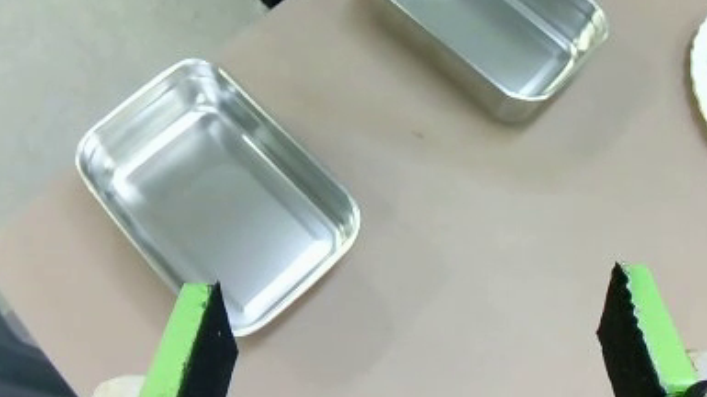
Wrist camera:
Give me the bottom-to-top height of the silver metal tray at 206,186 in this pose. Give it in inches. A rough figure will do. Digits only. 2
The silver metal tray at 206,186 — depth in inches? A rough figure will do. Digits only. 19
